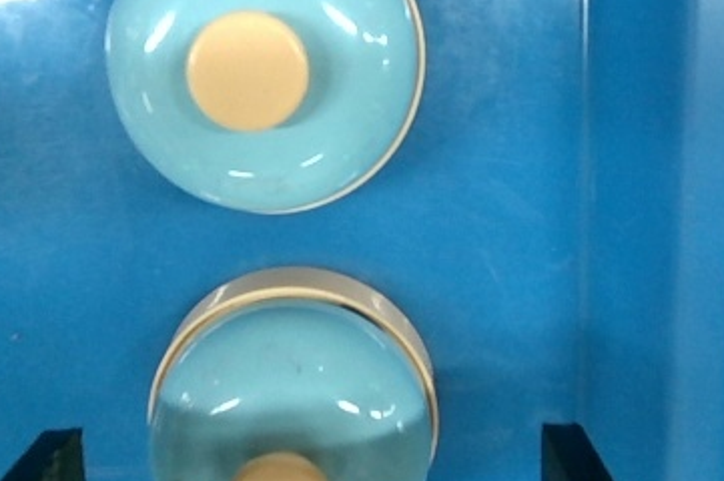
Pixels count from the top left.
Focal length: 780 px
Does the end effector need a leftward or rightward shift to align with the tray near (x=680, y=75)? right
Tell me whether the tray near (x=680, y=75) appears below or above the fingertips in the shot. above
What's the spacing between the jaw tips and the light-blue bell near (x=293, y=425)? 2.0 centimetres
